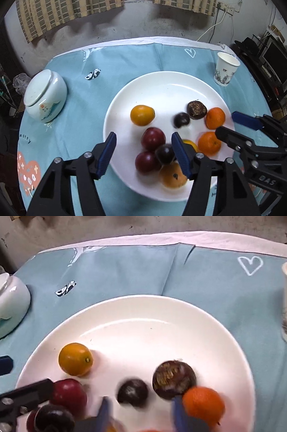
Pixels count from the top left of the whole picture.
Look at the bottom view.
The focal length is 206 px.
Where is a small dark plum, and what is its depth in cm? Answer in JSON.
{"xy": [133, 393], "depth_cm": 18.1}
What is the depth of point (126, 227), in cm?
83.8
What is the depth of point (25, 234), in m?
0.990
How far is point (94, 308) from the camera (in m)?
0.255
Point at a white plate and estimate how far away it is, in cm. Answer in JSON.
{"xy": [145, 319], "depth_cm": 24.2}
